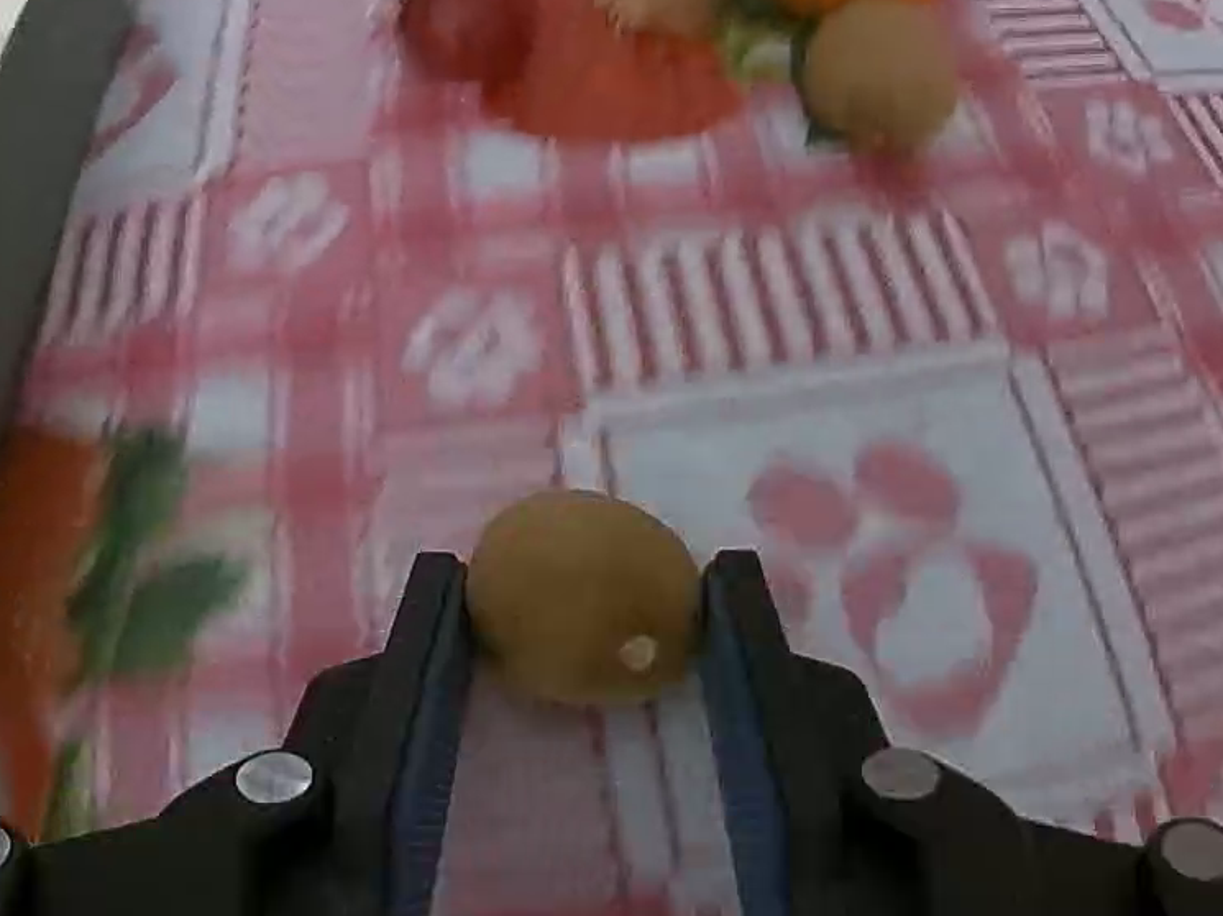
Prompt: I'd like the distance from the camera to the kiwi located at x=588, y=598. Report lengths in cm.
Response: 10.6 centimetres

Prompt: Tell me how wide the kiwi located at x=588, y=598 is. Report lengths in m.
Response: 0.026 metres

